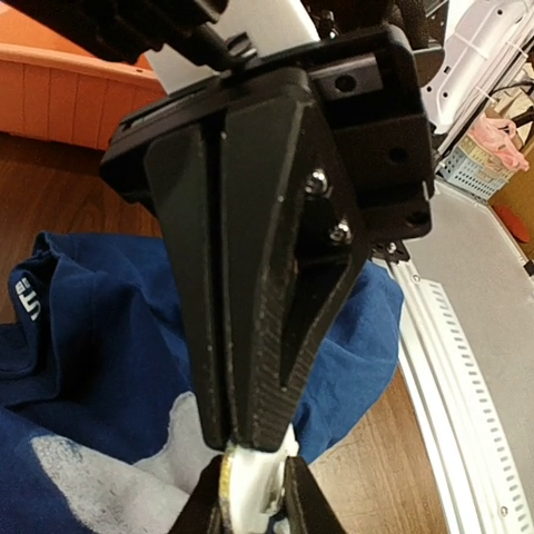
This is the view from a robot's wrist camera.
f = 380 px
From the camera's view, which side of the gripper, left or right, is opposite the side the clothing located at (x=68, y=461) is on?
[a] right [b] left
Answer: a
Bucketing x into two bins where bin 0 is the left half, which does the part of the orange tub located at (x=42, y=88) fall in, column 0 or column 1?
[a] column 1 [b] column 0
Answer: b
